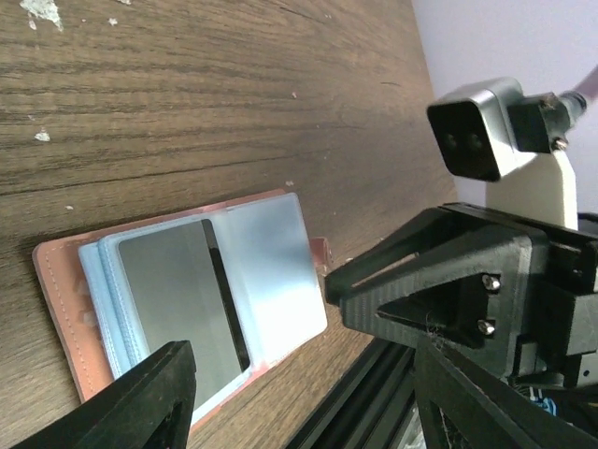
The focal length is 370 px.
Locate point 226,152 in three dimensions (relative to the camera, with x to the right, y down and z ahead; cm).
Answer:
(-4.8, -4.7, 22.9)

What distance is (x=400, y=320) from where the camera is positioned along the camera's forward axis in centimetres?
16.5

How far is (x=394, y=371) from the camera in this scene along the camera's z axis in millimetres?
357

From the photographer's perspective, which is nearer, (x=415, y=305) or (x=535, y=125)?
(x=535, y=125)

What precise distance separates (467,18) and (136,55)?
25.16 inches

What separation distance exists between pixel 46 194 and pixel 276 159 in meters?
0.151

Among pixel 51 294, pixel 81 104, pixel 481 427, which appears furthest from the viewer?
pixel 81 104

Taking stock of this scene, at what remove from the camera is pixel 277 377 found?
0.766ft

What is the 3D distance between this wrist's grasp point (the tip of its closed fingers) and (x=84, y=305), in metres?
0.101

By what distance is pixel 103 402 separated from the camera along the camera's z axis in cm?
6.2

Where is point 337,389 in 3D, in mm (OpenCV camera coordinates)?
(27, 126, 284)

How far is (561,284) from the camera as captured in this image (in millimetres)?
150

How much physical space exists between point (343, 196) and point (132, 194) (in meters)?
0.199

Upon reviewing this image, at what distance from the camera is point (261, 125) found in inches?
10.18

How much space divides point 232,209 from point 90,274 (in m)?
0.087

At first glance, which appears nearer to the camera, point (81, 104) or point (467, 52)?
point (81, 104)

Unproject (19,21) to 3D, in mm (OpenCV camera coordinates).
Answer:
(-116, -84, 148)

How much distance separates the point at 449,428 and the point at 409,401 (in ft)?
1.098

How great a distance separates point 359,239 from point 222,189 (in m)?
0.164

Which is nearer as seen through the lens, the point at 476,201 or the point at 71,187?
the point at 71,187

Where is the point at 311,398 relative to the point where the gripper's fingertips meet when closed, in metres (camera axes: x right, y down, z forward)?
(0.006, 0.086, 0.161)

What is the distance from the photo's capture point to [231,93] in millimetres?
240

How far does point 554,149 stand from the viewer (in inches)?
5.94

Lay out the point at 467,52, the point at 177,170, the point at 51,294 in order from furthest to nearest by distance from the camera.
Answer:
1. the point at 467,52
2. the point at 177,170
3. the point at 51,294

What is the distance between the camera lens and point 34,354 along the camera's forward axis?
13.5cm

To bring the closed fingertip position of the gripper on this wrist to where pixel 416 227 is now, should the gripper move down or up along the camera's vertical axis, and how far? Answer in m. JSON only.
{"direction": "up", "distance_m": 0.035}

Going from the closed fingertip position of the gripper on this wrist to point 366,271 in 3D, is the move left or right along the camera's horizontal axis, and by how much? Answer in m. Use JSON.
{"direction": "right", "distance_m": 0.031}
